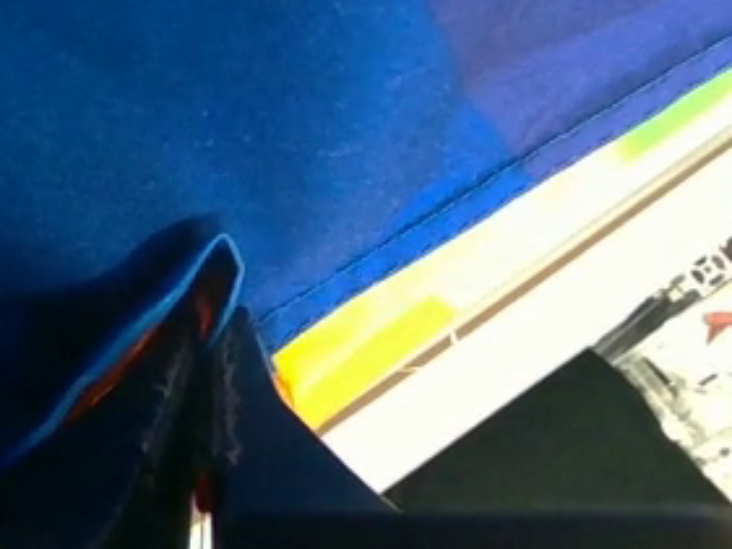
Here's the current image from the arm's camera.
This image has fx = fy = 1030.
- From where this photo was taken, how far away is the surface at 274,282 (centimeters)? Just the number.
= 16.6
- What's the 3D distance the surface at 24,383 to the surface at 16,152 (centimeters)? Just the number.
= 4.0
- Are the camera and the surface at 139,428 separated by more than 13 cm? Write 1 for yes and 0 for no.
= 0
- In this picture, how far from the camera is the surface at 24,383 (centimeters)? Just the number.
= 13.5
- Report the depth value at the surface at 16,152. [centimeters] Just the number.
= 10.7
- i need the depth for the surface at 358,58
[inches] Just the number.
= 5.1
